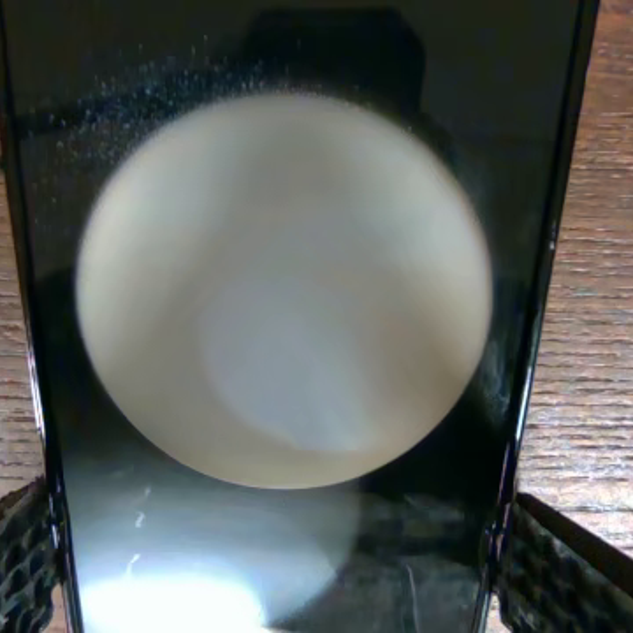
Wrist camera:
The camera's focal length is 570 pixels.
Give the horizontal offset in the image from the fingertips to the phone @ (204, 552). Use a full sentence.
For the fingers to line up with the phone, the hand should shift 0.5 inches left.
